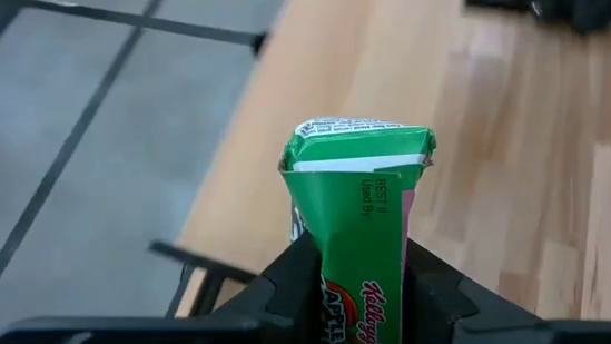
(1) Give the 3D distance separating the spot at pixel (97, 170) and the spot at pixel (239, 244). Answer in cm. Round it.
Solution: 148cm
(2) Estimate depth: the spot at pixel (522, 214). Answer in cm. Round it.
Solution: 42cm
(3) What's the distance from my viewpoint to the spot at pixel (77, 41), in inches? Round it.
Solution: 74in
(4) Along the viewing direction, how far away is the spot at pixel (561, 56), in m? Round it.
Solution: 0.49m
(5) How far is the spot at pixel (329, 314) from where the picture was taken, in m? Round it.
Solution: 0.08m
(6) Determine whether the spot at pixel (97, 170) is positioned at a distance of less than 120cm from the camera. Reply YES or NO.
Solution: NO
